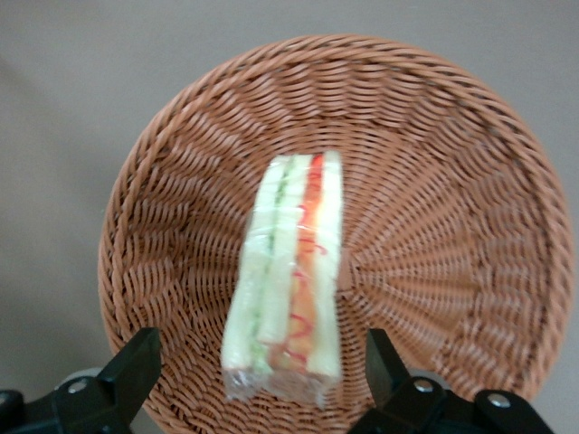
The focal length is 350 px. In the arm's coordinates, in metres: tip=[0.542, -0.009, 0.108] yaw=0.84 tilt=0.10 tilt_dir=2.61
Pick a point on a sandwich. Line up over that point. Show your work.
Sandwich: pixel (289, 280)
Going straight down, the gripper lands at: (265, 334)
Gap right in the image ≈ 0.011 m
Gap up in the image ≈ 0.025 m
Image right, in the arm's axes = (cos(yaw), sin(yaw)) = (cos(0.84), sin(0.84)) = (0.667, 0.745)
Image up, in the arm's axes = (-sin(yaw), cos(yaw)) = (-0.745, 0.667)
Move = gap right × image right + gap up × image up = 0.011 × (0.667, 0.745) + 0.025 × (-0.745, 0.667) = (-0.011, 0.025) m
Target = tip + move = (0.542, -0.009) + (-0.011, 0.025) = (0.531, 0.016) m
Length of the move = √((-0.011)² + 0.025²) = 0.027 m
Lined up already (within 0.02 m)? 0.027 ≥ 0.02, so no
